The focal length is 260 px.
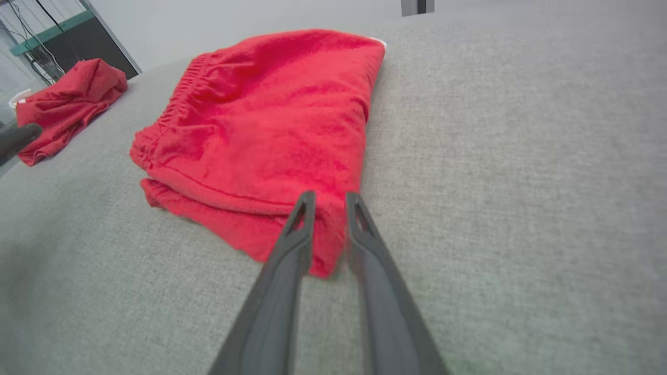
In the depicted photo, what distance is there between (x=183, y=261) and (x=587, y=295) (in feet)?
0.597

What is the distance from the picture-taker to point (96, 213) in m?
0.192

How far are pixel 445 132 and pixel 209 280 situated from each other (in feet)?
0.501

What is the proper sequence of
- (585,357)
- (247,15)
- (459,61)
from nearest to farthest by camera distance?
(585,357)
(459,61)
(247,15)

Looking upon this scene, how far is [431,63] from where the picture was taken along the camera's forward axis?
0.203 m

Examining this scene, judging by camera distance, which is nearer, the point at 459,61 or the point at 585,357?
the point at 585,357

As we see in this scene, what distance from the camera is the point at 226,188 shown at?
13.1 centimetres

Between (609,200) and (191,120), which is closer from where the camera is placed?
(609,200)

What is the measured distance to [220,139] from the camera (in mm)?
146

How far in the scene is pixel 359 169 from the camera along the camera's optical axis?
0.417 feet

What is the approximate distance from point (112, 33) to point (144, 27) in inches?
6.28

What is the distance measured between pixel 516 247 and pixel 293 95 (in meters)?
0.137

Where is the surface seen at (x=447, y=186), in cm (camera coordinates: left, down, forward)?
(-5.7, 0.0, 12.6)

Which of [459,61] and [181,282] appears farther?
[459,61]

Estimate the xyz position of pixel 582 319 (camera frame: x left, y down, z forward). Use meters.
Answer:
(-0.084, 0.045, 0.082)

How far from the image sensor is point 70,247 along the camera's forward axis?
0.586ft

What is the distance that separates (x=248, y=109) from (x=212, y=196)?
61 millimetres

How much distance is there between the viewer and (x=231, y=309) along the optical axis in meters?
0.119

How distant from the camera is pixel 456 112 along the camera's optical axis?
0.156 metres

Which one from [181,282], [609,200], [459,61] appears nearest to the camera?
[609,200]

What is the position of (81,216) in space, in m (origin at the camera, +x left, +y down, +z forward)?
(0.198, 0.025, 0.195)

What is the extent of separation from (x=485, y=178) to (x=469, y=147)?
22 mm

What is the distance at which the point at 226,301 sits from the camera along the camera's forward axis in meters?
0.122
